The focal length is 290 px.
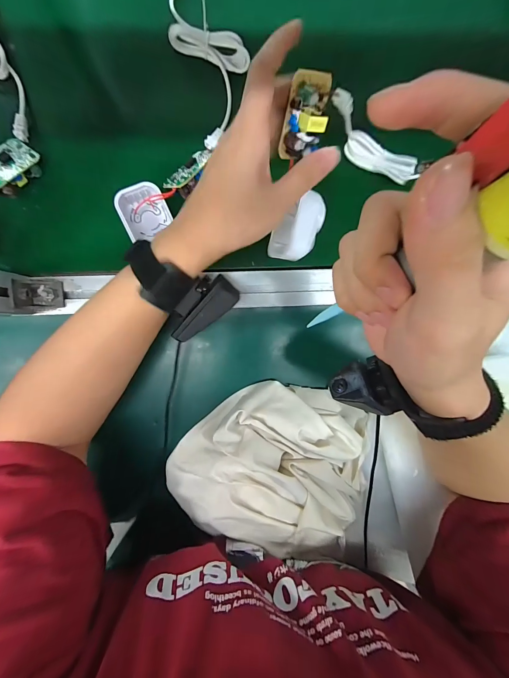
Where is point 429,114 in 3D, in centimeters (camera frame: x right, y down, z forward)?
(6.0, -7.7, 9.9)

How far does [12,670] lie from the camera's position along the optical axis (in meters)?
0.148

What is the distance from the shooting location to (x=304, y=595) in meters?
0.226

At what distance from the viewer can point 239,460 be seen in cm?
28.3

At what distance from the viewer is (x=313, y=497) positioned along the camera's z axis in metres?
0.297

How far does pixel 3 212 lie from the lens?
1.008 ft

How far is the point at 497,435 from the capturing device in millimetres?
269

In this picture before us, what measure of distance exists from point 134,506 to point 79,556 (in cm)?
14.3

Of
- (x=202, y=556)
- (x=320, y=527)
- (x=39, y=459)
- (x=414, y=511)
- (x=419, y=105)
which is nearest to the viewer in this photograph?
(x=419, y=105)

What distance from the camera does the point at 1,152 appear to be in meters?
0.284

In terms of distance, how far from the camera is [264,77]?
194 millimetres

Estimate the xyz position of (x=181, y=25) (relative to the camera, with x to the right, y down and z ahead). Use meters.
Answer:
(-0.074, -0.315, 0.291)

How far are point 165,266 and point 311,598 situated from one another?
275 mm

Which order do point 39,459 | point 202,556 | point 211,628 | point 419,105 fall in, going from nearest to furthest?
1. point 419,105
2. point 211,628
3. point 39,459
4. point 202,556

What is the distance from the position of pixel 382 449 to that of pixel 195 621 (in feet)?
0.767

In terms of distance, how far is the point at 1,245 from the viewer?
313 millimetres

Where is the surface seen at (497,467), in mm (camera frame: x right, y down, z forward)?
(227, 121, 270)

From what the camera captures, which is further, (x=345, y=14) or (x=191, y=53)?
(x=345, y=14)

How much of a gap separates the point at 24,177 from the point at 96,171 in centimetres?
8.1

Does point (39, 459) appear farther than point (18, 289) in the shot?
No

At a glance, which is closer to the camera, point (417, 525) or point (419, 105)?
point (419, 105)

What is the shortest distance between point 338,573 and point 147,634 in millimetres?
161

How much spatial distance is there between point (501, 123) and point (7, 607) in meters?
0.312
